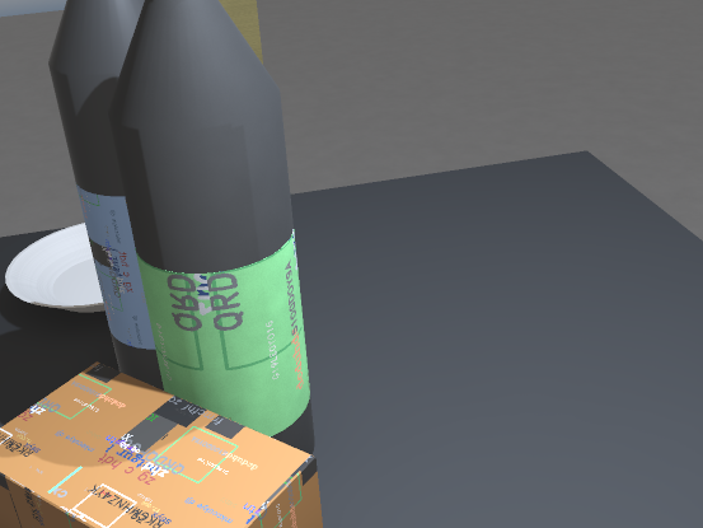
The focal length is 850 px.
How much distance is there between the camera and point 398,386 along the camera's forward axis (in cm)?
59.5

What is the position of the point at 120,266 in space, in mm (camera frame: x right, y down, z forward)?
(-150, 2, 550)

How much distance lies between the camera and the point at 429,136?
105.47 inches

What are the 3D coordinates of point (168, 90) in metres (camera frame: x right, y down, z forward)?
(-0.085, -0.081, 0.395)

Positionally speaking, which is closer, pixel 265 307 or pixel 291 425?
pixel 265 307

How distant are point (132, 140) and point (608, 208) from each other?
53.4 centimetres

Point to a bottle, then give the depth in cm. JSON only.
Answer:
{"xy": [211, 205], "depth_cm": 41.6}

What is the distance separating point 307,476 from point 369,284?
0.298 m

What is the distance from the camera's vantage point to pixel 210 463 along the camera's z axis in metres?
0.435

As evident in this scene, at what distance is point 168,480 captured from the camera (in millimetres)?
426

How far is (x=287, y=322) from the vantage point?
0.475m

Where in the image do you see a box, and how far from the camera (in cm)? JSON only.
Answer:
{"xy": [143, 480], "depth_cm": 42.7}

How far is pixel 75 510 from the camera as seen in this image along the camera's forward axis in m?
0.411

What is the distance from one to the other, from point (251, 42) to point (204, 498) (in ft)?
5.379

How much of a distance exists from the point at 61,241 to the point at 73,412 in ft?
1.096

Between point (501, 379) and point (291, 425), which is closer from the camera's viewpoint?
point (291, 425)

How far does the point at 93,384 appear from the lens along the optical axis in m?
0.498

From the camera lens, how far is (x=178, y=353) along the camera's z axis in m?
0.466
